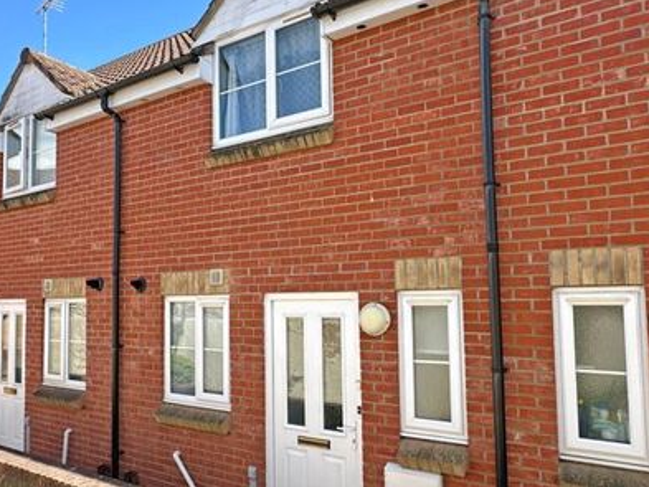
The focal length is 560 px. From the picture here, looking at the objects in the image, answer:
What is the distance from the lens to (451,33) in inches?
184

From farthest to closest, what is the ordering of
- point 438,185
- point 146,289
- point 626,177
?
point 146,289 → point 438,185 → point 626,177

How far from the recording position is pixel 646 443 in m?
3.64

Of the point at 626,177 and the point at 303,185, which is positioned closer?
the point at 626,177

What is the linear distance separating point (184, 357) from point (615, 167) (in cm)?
467

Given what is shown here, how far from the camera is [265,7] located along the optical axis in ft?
19.0

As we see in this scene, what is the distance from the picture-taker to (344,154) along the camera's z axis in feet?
16.9

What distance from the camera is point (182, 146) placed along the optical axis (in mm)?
6450

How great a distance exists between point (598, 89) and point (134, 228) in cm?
515

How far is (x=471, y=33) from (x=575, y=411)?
2.99m

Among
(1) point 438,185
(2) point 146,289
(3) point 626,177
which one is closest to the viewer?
(3) point 626,177

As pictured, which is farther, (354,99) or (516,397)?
(354,99)

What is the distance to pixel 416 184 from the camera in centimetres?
470

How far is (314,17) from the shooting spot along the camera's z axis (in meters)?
5.44

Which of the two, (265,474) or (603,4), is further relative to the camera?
(265,474)

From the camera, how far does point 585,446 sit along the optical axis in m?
3.83

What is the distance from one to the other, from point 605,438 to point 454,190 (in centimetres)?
207

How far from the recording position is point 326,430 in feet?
16.7

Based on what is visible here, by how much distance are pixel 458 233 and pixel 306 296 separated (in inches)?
61.9

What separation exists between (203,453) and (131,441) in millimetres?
1257

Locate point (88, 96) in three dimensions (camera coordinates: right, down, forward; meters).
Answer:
(-3.07, -1.91, 7.26)

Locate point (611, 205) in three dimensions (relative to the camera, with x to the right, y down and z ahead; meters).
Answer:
(1.96, -0.26, 3.88)

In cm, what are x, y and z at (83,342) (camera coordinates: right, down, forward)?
(-323, 133, 737)
